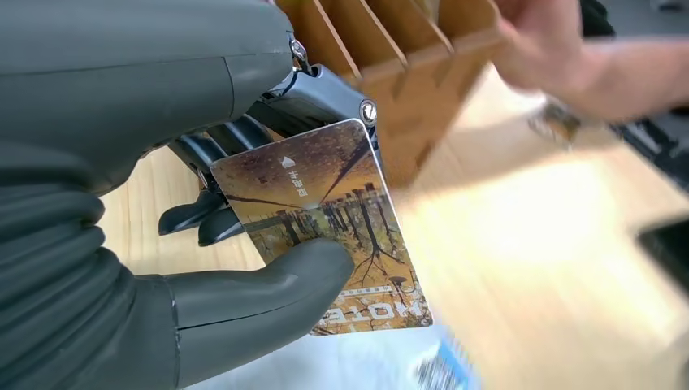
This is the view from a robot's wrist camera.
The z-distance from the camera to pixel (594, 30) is 4.8 feet.
